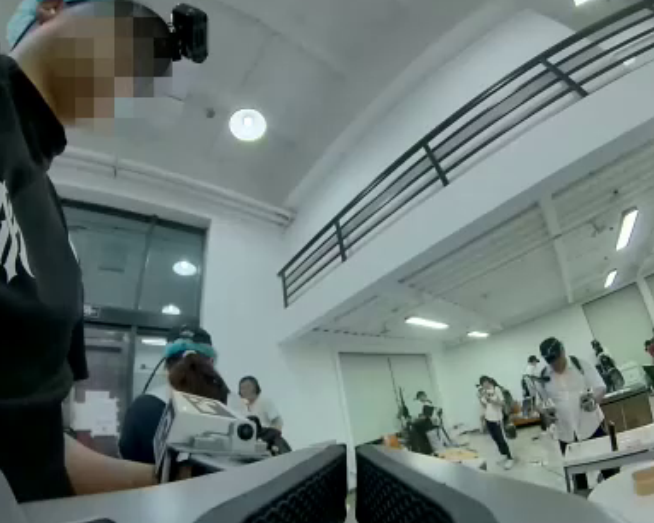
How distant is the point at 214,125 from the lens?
3.919 meters

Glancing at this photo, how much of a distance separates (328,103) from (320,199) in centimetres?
147.9

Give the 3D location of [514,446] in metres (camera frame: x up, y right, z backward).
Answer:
(-3.225, 3.422, -3.172)

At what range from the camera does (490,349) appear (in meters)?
5.424

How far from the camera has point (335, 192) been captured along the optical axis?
13.198ft

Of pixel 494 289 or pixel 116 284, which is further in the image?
pixel 494 289

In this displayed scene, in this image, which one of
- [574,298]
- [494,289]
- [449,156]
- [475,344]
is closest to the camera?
[449,156]

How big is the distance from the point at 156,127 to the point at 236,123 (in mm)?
1414

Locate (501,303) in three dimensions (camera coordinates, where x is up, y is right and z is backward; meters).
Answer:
(-0.672, 3.280, -4.210)

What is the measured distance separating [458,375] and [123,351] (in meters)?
7.003

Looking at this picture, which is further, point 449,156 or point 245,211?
point 245,211

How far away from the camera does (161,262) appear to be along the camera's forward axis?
3734 mm

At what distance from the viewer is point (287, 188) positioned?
4.783 m

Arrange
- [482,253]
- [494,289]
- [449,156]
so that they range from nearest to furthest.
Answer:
[449,156] → [482,253] → [494,289]

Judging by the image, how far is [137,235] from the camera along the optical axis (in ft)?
12.188

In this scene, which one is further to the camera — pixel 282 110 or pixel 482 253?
pixel 282 110

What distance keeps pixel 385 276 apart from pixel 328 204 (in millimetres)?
1973

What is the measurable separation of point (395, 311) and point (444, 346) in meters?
3.274

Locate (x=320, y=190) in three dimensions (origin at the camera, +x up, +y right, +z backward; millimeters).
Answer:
(1195, -122, -4415)

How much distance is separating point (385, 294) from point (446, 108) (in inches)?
92.93

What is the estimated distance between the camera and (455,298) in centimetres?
381.5

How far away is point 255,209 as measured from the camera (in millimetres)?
4657

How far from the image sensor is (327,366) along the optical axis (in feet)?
13.603
